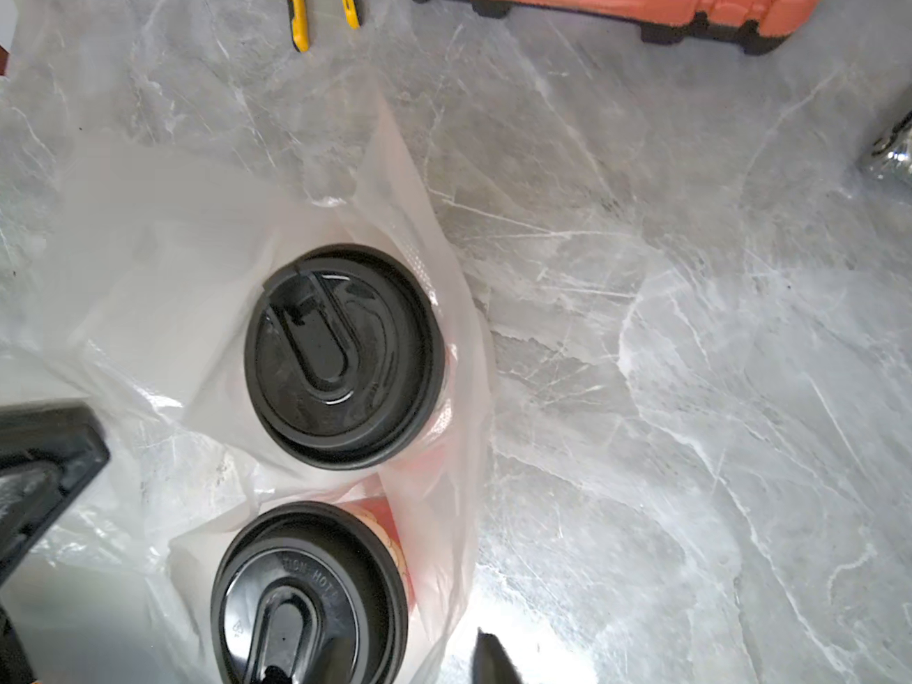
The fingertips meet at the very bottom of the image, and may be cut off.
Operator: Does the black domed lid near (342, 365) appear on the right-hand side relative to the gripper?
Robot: no
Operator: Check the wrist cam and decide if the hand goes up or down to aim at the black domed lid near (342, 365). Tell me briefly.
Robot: Nudge it up.
